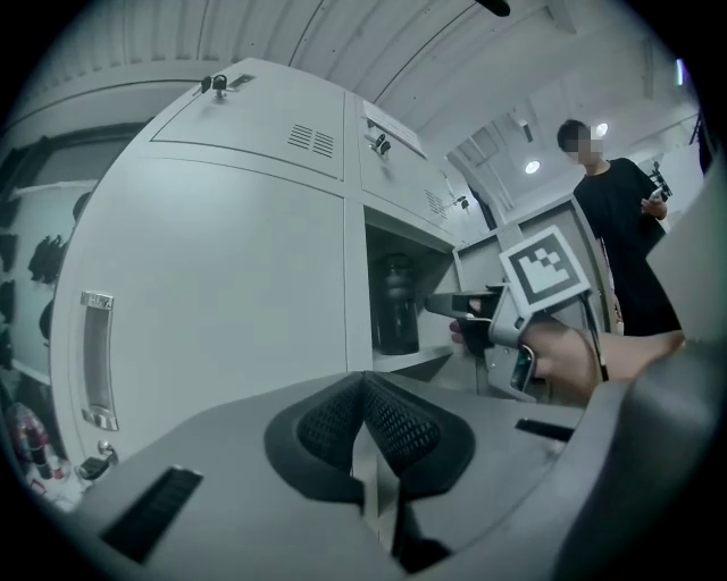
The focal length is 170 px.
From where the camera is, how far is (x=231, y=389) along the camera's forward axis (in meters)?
0.101

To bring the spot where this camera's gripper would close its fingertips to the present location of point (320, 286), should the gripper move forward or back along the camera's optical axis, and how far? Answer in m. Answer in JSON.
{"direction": "forward", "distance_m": 0.053}

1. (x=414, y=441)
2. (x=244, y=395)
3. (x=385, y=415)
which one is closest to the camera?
(x=414, y=441)

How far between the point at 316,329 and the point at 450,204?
48.2cm

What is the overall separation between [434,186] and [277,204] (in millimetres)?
409

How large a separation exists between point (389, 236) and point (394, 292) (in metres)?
0.113

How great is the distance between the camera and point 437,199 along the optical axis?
1.247 feet

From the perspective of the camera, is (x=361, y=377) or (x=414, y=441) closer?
(x=414, y=441)

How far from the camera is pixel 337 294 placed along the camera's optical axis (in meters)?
0.170

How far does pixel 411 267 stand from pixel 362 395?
0.891ft

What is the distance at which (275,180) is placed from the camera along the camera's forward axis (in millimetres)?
159

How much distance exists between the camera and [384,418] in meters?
0.082

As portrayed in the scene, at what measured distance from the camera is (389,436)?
0.254ft

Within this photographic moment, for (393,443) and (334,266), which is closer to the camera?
(393,443)

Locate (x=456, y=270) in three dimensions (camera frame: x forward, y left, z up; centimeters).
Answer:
(37.0, -21.5, 4.4)

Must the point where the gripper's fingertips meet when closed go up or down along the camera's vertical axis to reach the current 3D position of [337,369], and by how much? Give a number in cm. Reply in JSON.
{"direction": "down", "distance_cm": 2.2}

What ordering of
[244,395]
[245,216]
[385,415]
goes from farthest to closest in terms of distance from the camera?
[245,216]
[244,395]
[385,415]

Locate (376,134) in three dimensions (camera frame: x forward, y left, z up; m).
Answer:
(0.315, -0.030, 0.358)

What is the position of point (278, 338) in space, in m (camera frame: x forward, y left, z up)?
(0.131, 0.070, -0.041)

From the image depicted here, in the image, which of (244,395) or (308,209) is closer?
(244,395)

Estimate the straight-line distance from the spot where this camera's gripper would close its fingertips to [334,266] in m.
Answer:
0.109

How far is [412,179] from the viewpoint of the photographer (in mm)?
333

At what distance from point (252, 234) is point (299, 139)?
175 millimetres

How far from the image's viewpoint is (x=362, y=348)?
0.561 feet

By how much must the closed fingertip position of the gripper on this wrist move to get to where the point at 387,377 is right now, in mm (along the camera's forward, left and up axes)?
(-12, -7, -1)

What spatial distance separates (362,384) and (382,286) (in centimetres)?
22.9

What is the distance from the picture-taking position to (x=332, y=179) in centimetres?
20.4
